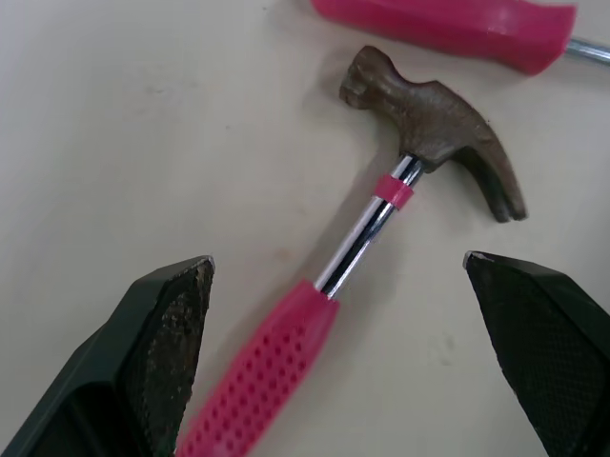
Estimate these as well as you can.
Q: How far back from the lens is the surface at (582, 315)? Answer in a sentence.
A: Measured from the camera, the surface at (582, 315) is 0.065 metres away.
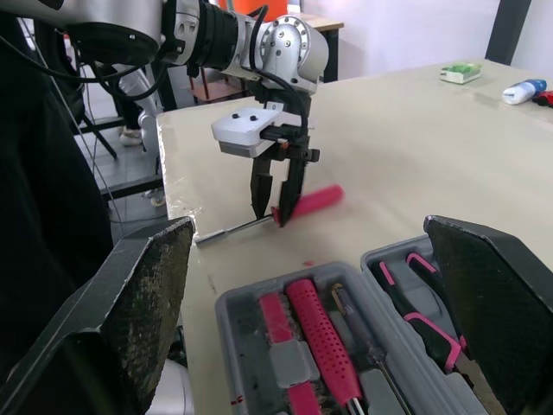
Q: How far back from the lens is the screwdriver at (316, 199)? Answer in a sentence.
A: Measured from the camera, the screwdriver at (316, 199) is 0.376 metres away.
